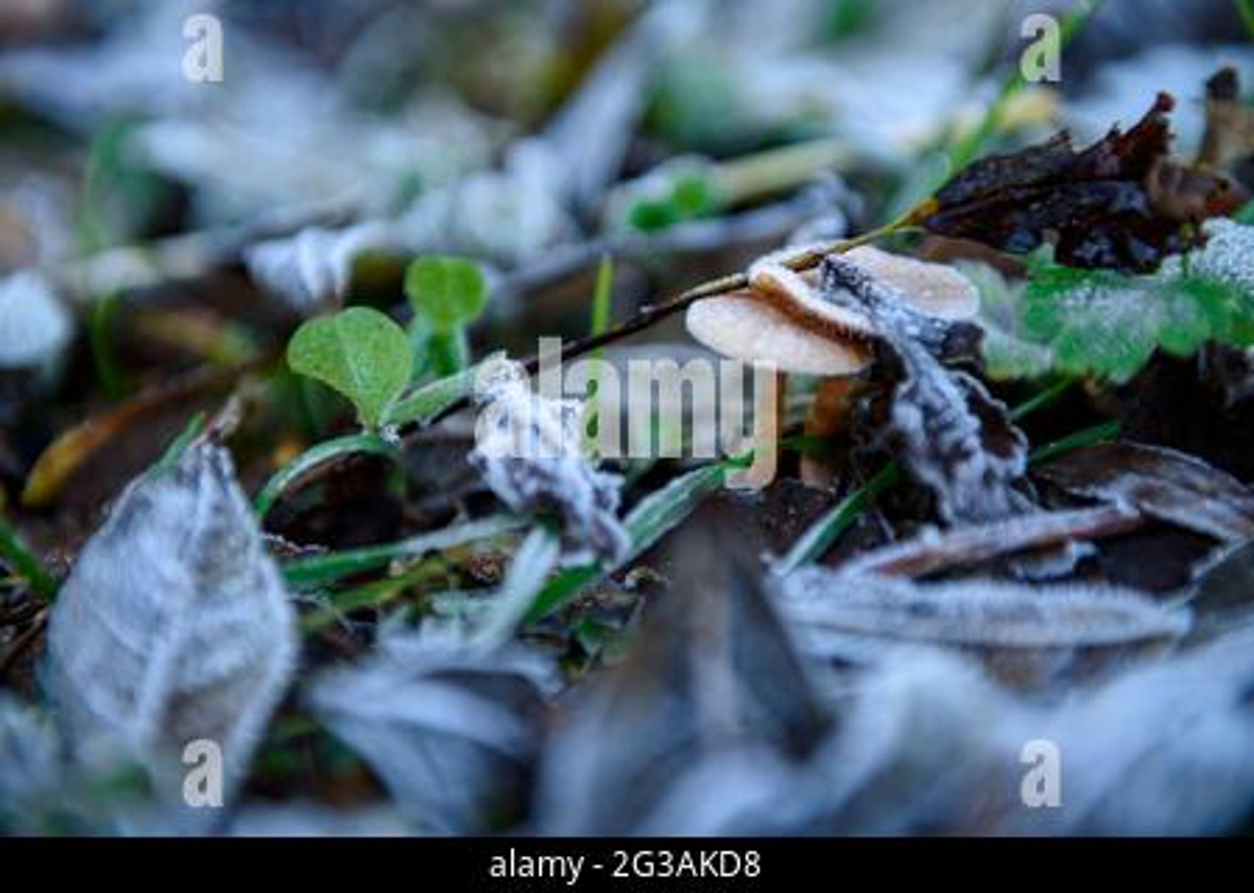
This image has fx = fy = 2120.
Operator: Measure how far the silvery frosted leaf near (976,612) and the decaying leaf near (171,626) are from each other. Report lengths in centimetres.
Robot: 6.6 centimetres
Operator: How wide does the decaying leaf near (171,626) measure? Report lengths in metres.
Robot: 0.020 metres
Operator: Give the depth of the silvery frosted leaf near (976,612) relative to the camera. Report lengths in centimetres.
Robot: 17.2 centimetres
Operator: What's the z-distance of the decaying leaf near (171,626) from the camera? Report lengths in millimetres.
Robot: 173 millimetres
